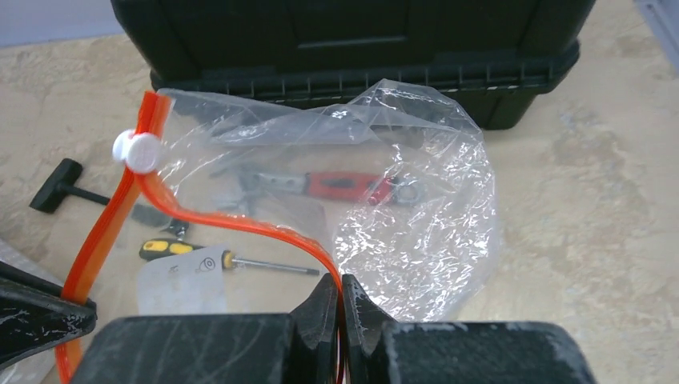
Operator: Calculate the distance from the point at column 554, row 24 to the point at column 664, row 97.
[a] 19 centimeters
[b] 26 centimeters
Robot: [b] 26 centimeters
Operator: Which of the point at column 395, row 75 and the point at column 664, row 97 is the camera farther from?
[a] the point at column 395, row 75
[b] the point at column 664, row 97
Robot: [b] the point at column 664, row 97
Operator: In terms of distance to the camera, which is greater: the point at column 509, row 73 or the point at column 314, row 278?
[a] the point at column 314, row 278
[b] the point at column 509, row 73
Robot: [a] the point at column 314, row 278
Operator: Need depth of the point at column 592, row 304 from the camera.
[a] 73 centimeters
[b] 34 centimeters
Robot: [b] 34 centimeters
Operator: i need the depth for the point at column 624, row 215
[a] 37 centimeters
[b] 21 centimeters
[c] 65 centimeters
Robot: [a] 37 centimeters
